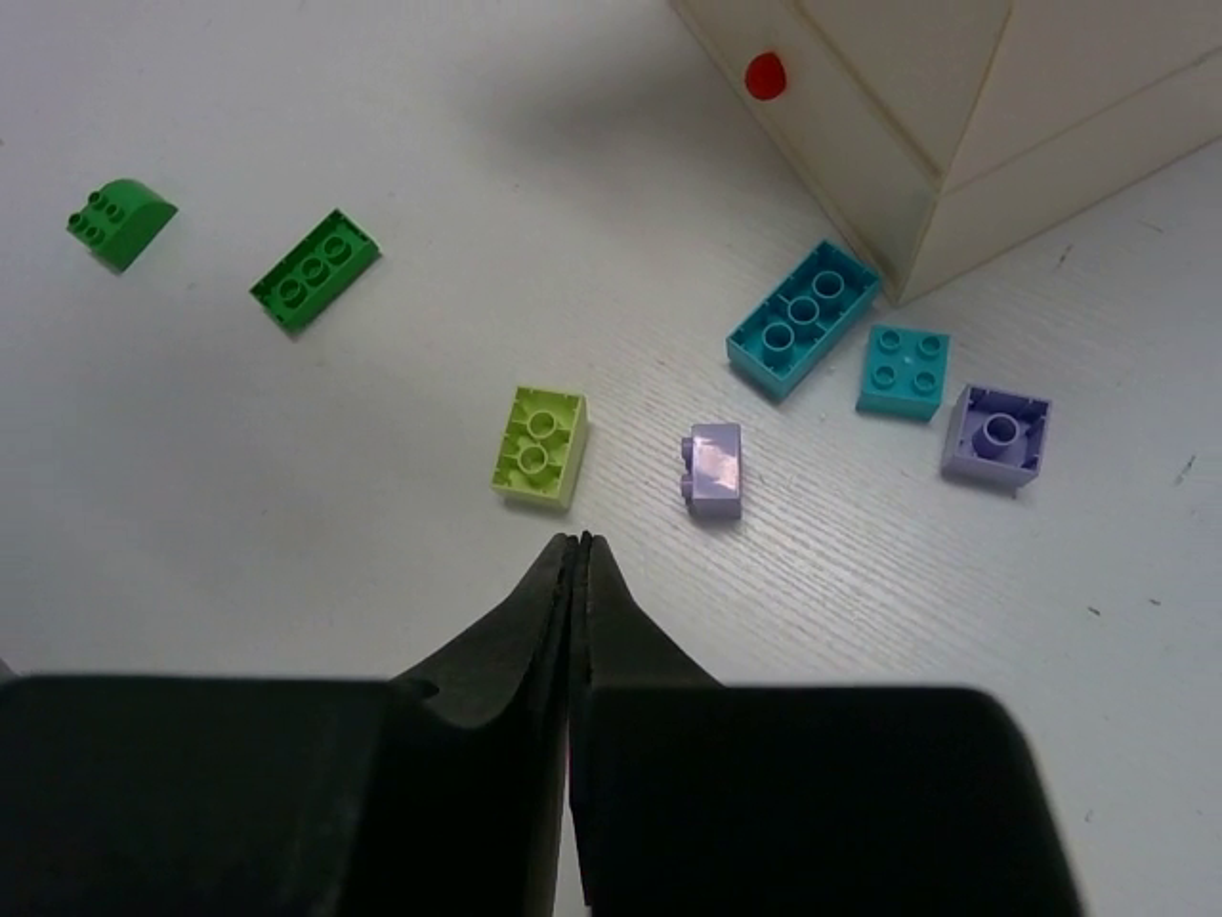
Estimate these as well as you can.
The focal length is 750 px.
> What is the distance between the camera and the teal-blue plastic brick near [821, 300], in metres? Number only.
0.320
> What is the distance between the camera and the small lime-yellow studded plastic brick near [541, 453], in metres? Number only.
0.327
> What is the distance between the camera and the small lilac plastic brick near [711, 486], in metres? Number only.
0.294
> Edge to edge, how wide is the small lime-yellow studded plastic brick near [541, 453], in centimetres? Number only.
3.6
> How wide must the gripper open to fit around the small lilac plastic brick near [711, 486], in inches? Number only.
0.9
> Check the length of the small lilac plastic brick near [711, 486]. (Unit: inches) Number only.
1.5
